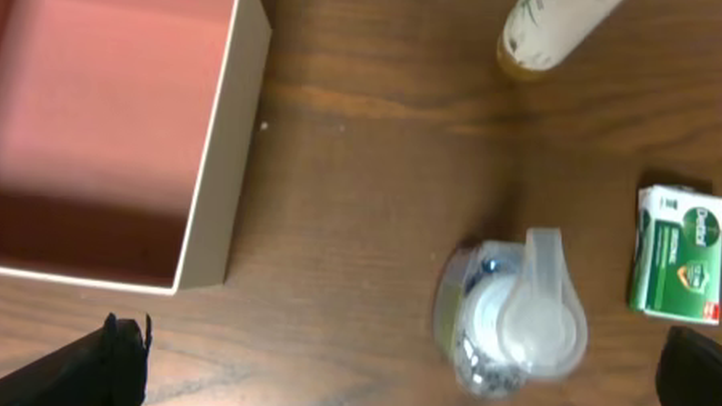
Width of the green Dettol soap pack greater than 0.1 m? nope
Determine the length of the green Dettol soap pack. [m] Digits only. 0.087
